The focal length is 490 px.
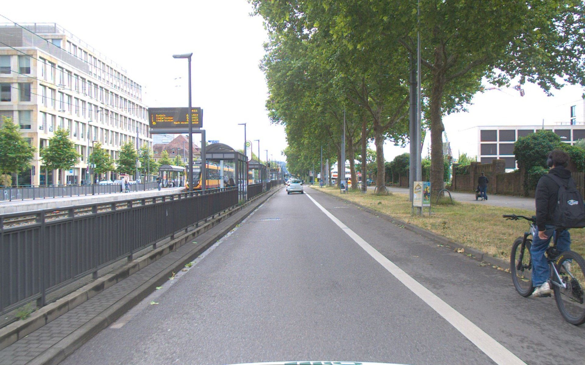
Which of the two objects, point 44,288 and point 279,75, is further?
point 279,75

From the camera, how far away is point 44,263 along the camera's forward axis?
5.02 m

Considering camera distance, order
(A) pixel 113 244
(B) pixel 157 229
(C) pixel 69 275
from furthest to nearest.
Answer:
(B) pixel 157 229, (A) pixel 113 244, (C) pixel 69 275

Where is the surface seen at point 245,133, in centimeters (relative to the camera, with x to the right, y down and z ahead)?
(-323, -271, 3074)

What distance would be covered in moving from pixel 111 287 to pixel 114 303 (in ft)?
2.55

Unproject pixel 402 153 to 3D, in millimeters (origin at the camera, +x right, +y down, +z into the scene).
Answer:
(14900, -3502, 69998)

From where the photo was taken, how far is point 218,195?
686 inches

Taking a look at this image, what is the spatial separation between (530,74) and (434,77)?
186 inches

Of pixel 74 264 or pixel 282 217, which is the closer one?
pixel 74 264

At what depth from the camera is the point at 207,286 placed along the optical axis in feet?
23.7

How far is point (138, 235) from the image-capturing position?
8.24 metres

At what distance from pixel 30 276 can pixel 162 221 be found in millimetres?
4898

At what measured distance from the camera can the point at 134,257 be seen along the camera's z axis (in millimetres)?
7998

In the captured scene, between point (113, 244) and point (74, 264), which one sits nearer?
point (74, 264)

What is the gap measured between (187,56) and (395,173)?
2508 inches

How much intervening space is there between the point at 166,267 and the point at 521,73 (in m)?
23.2

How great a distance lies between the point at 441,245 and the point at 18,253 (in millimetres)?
8651

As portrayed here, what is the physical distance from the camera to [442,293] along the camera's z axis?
21.5 ft

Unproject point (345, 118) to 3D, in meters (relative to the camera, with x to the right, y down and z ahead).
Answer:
(4.87, -5.91, 50.12)

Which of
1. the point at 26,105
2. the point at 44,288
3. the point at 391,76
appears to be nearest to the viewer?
the point at 44,288

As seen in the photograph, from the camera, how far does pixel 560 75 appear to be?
24610 millimetres

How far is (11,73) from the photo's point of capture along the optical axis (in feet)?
228

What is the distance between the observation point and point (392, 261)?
30.0 ft
